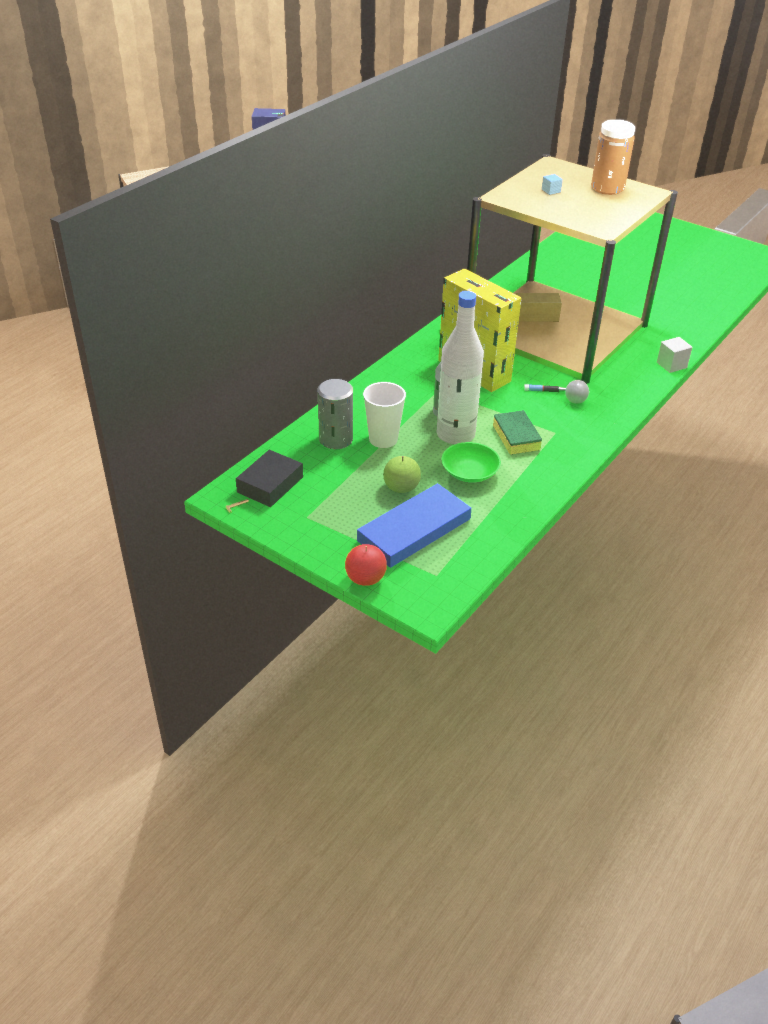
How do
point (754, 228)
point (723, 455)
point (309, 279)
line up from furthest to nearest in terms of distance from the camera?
point (754, 228) > point (723, 455) > point (309, 279)

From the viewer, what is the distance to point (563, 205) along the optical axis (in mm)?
2004

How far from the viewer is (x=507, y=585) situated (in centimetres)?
294.7

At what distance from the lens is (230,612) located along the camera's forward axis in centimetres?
243.8

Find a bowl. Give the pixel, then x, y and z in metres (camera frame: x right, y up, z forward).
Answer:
[471, 461], at (0.164, 0.095, 1.886)

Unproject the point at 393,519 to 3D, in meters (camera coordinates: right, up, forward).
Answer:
(0.016, -0.013, 1.725)

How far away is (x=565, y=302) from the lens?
2.31m

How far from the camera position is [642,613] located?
2875 millimetres

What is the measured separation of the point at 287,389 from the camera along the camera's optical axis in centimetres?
224.3

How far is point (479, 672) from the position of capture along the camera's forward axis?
106.35 inches

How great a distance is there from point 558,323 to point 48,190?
2.37 metres

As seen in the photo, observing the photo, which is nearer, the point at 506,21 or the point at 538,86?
the point at 506,21

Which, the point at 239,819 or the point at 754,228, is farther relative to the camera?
the point at 754,228

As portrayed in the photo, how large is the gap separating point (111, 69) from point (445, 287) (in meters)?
2.22

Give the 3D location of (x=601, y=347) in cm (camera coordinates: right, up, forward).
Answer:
(47.1, 35.6, 217.2)

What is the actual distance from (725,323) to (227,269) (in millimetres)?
1140

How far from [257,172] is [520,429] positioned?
2.262 ft

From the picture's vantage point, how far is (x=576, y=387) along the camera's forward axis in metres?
2.01

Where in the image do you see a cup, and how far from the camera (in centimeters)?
[384, 412], 185.0 centimeters
